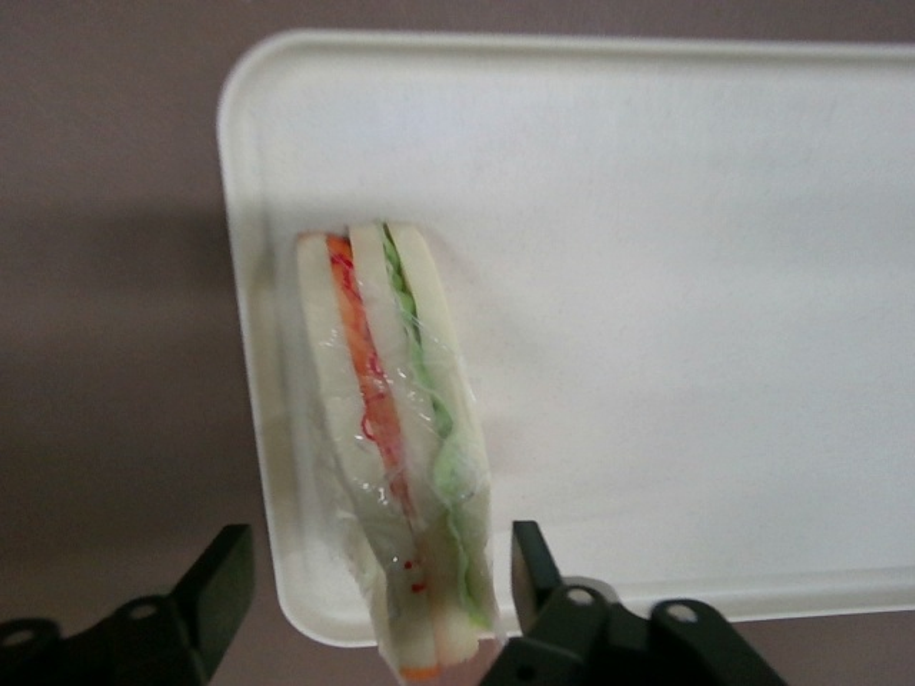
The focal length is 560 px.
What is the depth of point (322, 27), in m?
0.20
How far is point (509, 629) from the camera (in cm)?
28.8
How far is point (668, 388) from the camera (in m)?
0.26
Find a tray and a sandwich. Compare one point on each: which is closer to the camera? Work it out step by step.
Tray: pixel (688, 257), depth ≈ 23.7 cm
Sandwich: pixel (393, 456), depth ≈ 16.0 cm
Compare the depths: 16.0 < 23.7
Closer: sandwich
